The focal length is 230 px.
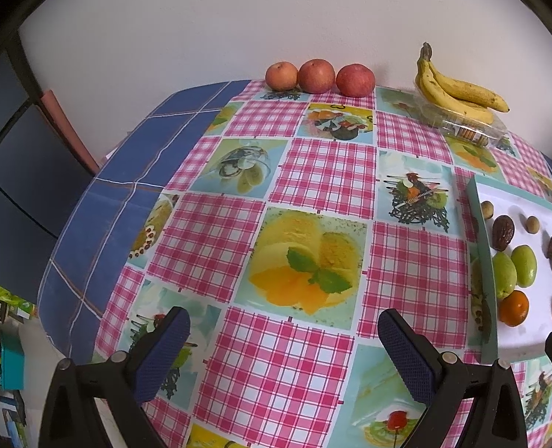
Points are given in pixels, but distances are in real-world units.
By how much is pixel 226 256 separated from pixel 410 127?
0.355m

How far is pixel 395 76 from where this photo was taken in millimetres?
380

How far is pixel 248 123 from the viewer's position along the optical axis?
36.8 centimetres

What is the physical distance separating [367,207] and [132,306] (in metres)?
0.306

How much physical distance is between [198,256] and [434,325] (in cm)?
26.3

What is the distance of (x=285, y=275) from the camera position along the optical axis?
21.9 cm

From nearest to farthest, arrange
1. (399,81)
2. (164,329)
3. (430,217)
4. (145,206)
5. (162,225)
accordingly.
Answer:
1. (164,329)
2. (430,217)
3. (162,225)
4. (145,206)
5. (399,81)

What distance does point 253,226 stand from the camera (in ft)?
0.838

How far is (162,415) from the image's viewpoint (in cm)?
14.9

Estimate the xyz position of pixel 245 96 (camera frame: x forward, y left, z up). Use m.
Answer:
(0.440, 0.069, 0.282)

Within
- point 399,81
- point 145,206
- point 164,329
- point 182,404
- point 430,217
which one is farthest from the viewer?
point 399,81

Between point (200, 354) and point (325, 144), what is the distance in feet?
1.012

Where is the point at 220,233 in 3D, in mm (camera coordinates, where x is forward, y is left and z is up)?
(258, 64, -11)

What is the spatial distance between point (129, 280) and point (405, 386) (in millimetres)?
334

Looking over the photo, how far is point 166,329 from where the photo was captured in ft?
0.263

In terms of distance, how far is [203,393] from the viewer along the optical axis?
162mm

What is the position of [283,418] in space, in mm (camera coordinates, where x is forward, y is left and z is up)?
(142, -5, -167)

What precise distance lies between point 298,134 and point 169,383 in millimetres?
368

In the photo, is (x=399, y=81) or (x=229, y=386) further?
(x=399, y=81)

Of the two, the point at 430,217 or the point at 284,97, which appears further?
the point at 284,97

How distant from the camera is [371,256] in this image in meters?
0.214

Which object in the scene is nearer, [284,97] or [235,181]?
[235,181]

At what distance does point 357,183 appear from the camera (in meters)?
0.267
